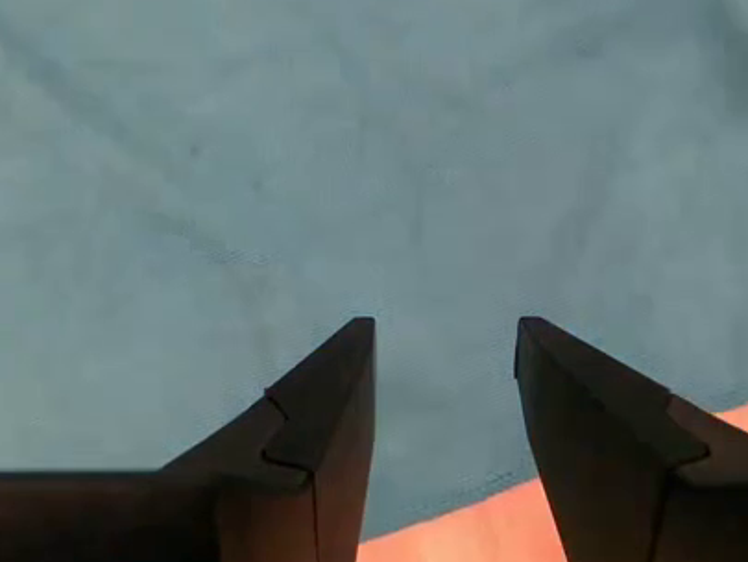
The gap from the gripper tips to the cloth seen at (x=204, y=130) is around 119 millimetres.
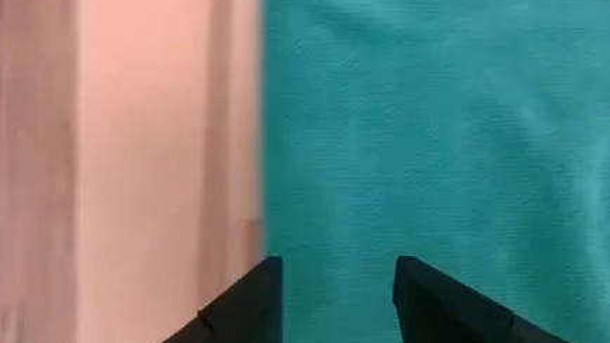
The gap from the gripper tips to the cloth seen at (x=508, y=131) is around 61 millimetres.
